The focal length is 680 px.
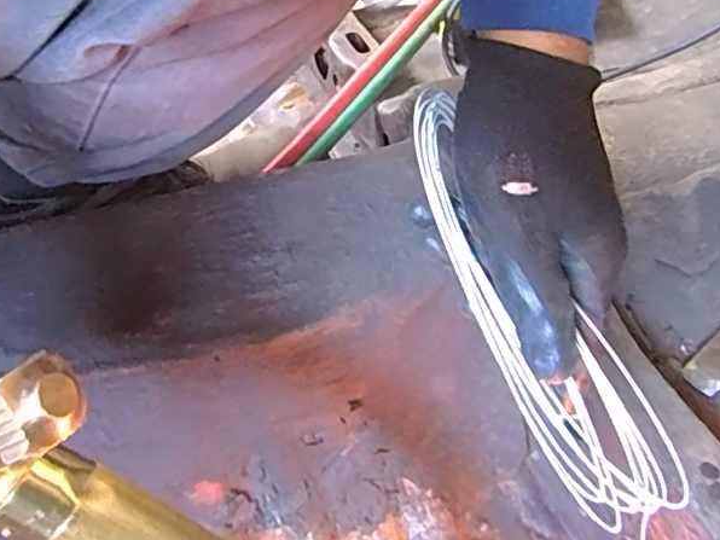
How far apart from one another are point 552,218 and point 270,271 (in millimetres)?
161

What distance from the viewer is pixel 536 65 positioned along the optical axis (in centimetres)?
26.6

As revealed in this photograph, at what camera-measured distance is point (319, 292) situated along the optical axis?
368 millimetres

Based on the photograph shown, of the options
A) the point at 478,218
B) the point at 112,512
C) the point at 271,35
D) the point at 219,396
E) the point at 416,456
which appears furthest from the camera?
the point at 416,456

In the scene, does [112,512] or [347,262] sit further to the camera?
[347,262]

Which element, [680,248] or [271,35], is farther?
[680,248]

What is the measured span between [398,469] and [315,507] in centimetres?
5.2

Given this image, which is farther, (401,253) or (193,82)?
(401,253)

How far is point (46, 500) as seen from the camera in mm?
210

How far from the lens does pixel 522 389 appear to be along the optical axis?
1.137 ft

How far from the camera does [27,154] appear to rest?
40.6cm

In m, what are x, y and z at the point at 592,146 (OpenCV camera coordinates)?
(0.103, -0.054, 0.287)

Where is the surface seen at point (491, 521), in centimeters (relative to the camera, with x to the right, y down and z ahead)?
(7.9, 14.8, 41.5)

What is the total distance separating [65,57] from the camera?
288 mm

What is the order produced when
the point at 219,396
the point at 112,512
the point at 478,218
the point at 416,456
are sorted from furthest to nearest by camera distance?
the point at 416,456 → the point at 219,396 → the point at 478,218 → the point at 112,512

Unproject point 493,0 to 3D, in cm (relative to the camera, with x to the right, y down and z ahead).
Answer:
(5.8, -11.6, 27.8)

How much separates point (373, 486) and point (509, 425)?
0.293 feet

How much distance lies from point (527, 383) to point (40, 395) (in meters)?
0.226

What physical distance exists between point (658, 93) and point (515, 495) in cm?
30.2

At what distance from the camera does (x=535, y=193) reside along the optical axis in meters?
0.267

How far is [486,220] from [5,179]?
0.318 metres

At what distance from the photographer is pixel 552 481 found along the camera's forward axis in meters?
0.410

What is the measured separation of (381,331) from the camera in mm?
381
